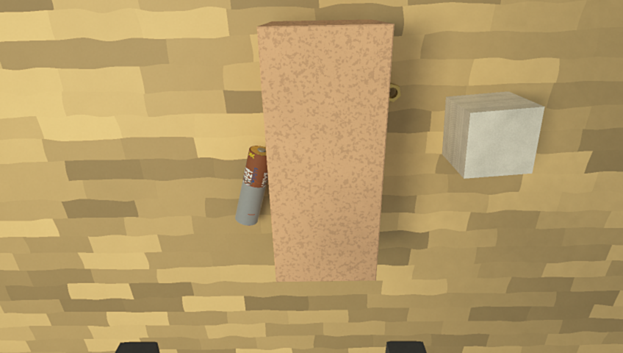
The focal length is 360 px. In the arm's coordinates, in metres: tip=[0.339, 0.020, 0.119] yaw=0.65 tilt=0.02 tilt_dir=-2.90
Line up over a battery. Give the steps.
Battery: at (253, 187)
Going straight down, the gripper lands at: (292, 178)
Error right in the image: about -0.037 m
Error up in the image: about -0.039 m
Image right, in the arm's axes = (cos(yaw), sin(yaw)) = (cos(0.65), sin(0.65)) = (0.796, 0.605)
Image up, in the arm's axes = (-sin(yaw), cos(yaw)) = (-0.605, 0.796)
Move = error right * image right + error up * image up = -0.037 * (0.796, 0.605) + (-0.039) * (-0.605, 0.796) = (-0.006, -0.053) m
Goal = tip + move = (0.339, 0.020) + (-0.006, -0.053) = (0.333, -0.033) m
Distance to move = sqrt((-0.006)^2 + (-0.053)^2) = 0.053 m
Lined up before moving (within 0.02 m)? 0.053 >= 0.02, so no
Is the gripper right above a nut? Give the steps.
Nut: at (397, 93)
Going straight down, the gripper lands at: (292, 178)
Error right in the image: about 0.080 m
Error up in the image: about 0.038 m
Image right, in the arm's axes = (cos(yaw), sin(yaw)) = (cos(0.65), sin(0.65)) = (0.796, 0.605)
Image up, in the arm's axes = (-sin(yaw), cos(yaw)) = (-0.605, 0.796)
Move = error right * image right + error up * image up = 0.080 * (0.796, 0.605) + 0.038 * (-0.605, 0.796) = (0.041, 0.079) m
Goal = tip + move = (0.339, 0.020) + (0.041, 0.079) = (0.380, 0.099) m
Distance to move = sqrt(0.041^2 + 0.079^2) = 0.089 m
Lined up (within 0.02 m)? 0.089 >= 0.02, so no
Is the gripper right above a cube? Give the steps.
Cube: at (491, 134)
Going straight down, the gripper lands at: (292, 178)
Error right in the image: about 0.141 m
Error up in the image: about 0.020 m
Image right, in the arm's axes = (cos(yaw), sin(yaw)) = (cos(0.65), sin(0.65)) = (0.796, 0.605)
Image up, in the arm's axes = (-sin(yaw), cos(yaw)) = (-0.605, 0.796)
Move = error right * image right + error up * image up = 0.141 * (0.796, 0.605) + 0.020 * (-0.605, 0.796) = (0.100, 0.101) m
Goal = tip + move = (0.339, 0.020) + (0.100, 0.101) = (0.439, 0.121) m
Distance to move = sqrt(0.100^2 + 0.101^2) = 0.142 m
Lined up (within 0.02 m)? 0.142 >= 0.02, so no
